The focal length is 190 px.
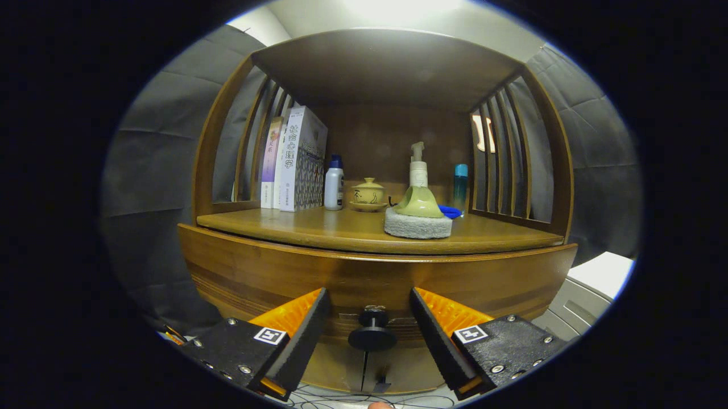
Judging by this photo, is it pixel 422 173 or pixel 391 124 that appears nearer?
pixel 422 173

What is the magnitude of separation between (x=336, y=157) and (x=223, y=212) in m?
0.274

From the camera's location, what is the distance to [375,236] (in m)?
0.187

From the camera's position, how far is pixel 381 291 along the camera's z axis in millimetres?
147

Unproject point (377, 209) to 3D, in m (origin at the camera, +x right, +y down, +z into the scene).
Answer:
(0.019, -0.005, 0.407)

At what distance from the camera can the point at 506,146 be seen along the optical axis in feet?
0.985

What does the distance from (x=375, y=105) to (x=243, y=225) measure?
1.736 ft

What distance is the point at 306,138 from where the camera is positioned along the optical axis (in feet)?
1.140

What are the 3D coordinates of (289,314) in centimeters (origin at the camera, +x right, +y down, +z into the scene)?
(-5.4, 7.9, 9.8)

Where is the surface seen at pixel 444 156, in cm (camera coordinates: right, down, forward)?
(22.3, -18.9, 49.9)

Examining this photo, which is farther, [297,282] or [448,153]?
[448,153]

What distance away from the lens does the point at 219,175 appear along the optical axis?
25.56 inches

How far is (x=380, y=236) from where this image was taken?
0.607ft

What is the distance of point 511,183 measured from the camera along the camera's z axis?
0.295 metres

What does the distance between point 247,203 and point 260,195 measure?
0.047m

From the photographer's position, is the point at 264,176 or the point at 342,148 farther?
the point at 342,148

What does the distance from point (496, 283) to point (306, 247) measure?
195 millimetres

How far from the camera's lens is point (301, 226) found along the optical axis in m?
0.210

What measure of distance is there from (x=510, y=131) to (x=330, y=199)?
1.424 feet

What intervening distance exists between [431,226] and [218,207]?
319 mm

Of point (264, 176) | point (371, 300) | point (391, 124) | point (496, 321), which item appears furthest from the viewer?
point (391, 124)

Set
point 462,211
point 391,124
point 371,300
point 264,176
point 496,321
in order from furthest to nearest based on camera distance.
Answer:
point 391,124
point 462,211
point 264,176
point 371,300
point 496,321

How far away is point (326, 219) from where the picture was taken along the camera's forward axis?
0.268 metres
